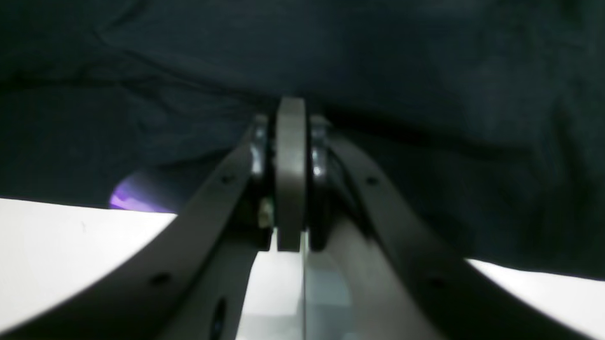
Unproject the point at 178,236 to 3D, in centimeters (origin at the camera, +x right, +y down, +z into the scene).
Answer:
(-2.4, 1.3, 6.8)

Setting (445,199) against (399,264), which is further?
(445,199)

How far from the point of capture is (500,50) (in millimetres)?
142

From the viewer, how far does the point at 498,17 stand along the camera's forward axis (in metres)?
0.141

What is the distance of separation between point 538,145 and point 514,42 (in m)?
0.043

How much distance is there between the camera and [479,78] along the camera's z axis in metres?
0.143

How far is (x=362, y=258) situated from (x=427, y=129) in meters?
0.090

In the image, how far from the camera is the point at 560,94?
0.141 m

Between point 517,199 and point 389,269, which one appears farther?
point 517,199

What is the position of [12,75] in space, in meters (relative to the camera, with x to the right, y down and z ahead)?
(-0.143, -0.046, 0.166)

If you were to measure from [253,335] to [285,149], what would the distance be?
0.460 ft

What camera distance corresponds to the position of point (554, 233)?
0.146 metres

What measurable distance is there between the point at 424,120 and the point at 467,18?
1.79 inches

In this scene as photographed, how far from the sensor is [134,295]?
0.178 feet

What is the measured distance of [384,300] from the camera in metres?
0.067

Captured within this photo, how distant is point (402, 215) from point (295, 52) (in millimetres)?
101

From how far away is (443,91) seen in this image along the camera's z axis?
5.72 inches

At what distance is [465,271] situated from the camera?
0.061 m

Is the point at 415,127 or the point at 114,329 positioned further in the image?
the point at 415,127

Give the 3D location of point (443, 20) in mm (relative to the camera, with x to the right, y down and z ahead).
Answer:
(59, -63, 143)

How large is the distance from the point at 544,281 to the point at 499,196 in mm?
41
